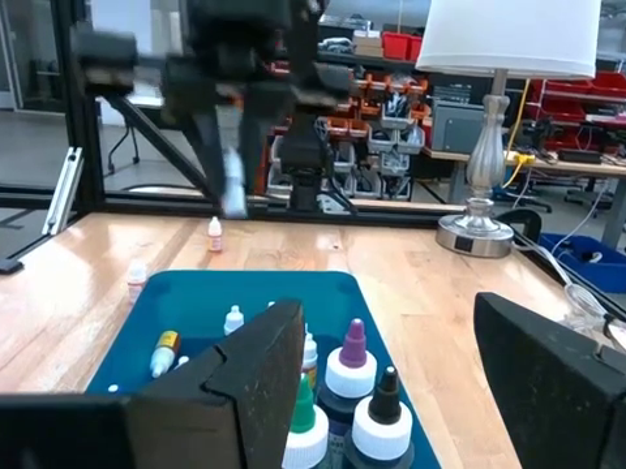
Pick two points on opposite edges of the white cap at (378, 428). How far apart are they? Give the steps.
Real size ~ 2.6 cm
Edges: (353, 424), (410, 434)
Size in pixels = sqrt((410 - 353)**2 + (434 - 424)**2) = 58 px
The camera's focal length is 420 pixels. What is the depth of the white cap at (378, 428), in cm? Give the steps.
Distance from the camera = focal length * real size / size in pixels = 420 * 2.6 / 58 = 18.8 cm
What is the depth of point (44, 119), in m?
5.03
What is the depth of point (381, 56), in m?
2.10
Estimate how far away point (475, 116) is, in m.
2.15
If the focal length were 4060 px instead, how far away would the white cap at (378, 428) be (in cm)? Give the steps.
Distance from the camera = focal length * real size / size in pixels = 4060 * 2.6 / 58 = 182.0 cm
